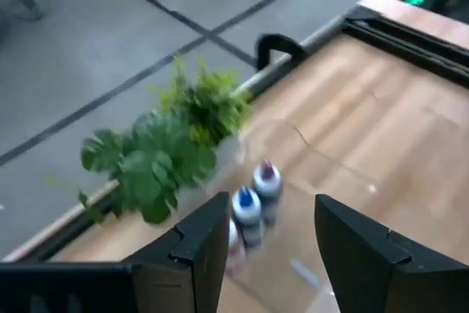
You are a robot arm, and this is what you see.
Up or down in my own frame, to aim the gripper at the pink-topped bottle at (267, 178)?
Down
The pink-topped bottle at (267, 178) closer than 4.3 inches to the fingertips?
No
